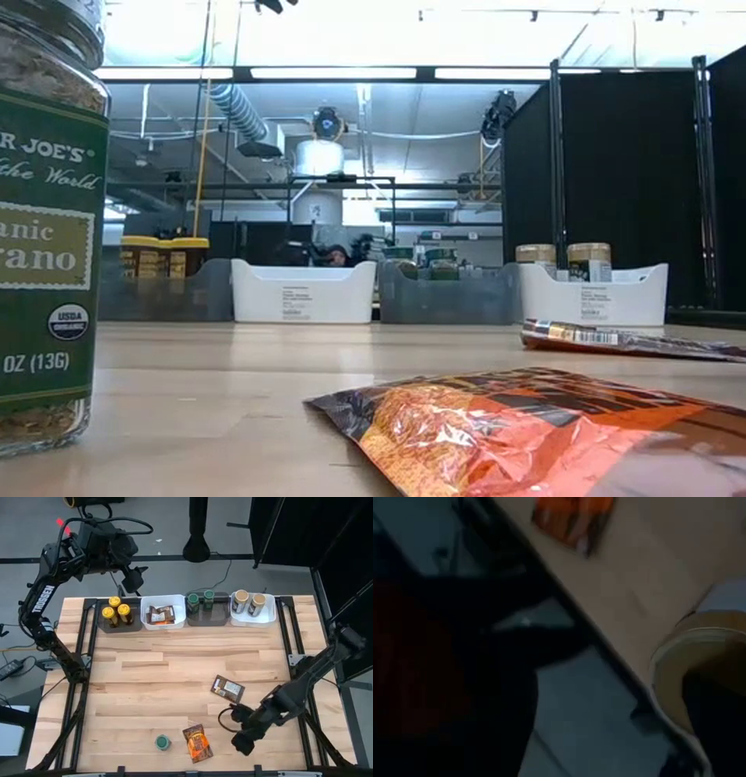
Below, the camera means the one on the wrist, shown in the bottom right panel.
Checking alignment with the tan-lidded jar at 728,652: does the arm go left or right? -> Right
Up-down offset from the TCP line to the tan-lidded jar at 728,652, per the wrist camera? No need to be exact. -> Up 2 centimeters
